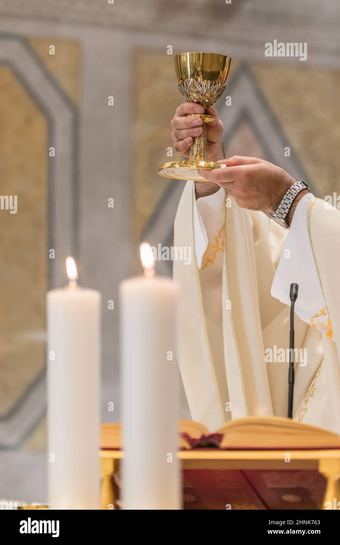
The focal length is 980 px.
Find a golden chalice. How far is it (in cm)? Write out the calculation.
Position in the image: (201, 92)
Endpoints: (188, 179), (206, 53)
Size in the image = √((206 - 188)² + (179 - 53)²) = 127 px
Physical size ≈ 21.2 cm
Distance from the camera = focal length × physical size / size in the image = 980 × 21.2 / 127 = 163.6 cm
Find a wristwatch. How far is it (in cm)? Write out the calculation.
Position in the image: (287, 203)
Endpoints: (276, 222), (301, 180)
Size in the image = √((301 - 276)² + (222 - 180)²) = 49 px
Physical size ≈ 8.1 cm
Distance from the camera = focal length × physical size / size in the image = 980 × 8.1 / 49 = 162.0 cm
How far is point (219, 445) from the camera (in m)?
1.167
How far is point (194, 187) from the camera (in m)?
1.975
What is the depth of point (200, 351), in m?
1.970
